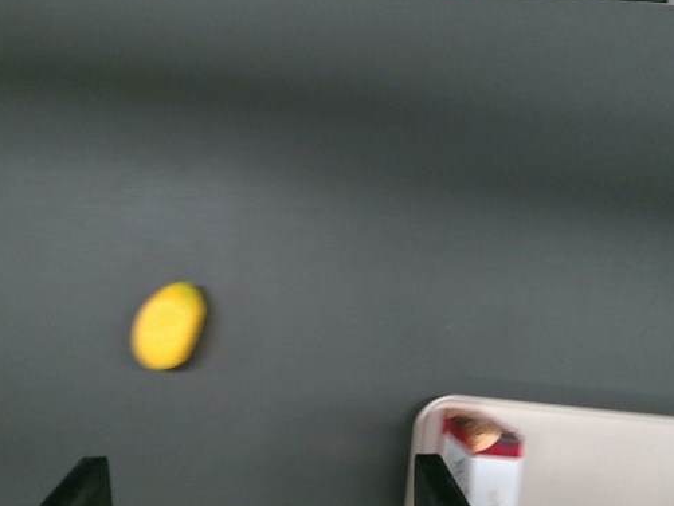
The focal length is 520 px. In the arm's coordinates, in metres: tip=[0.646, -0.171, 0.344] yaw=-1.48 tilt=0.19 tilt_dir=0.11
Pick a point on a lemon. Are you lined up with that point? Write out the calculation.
Lemon: pixel (168, 325)
Spot straight below the gripper: (284, 353)
Gap right in the image ≈ -0.102 m
Gap up in the image ≈ 0.030 m
Image right, in the arm's axes = (cos(yaw), sin(yaw)) = (cos(-1.48), sin(-1.48)) = (0.091, -0.996)
Image up, in the arm's axes = (-sin(yaw), cos(yaw)) = (0.996, 0.091)
Move = gap right × image right + gap up × image up = -0.102 × (0.091, -0.996) + 0.030 × (0.996, 0.091) = (0.021, 0.104) m
Goal = tip + move = (0.646, -0.171) + (0.021, 0.104) = (0.667, -0.067) m
Distance to move = √(0.021² + 0.104²) = 0.106 m
Lined up (within 0.02 m)? 0.106 ≥ 0.02, so no
